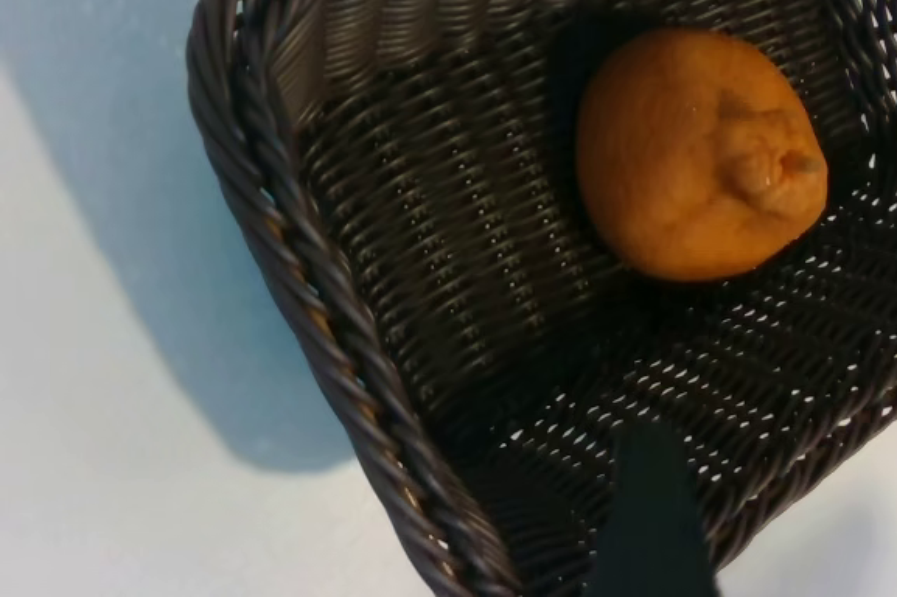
the orange at (700, 154)_width: 9.0 cm
the orange at (700, 154) depth from viewpoint: 28.8 cm
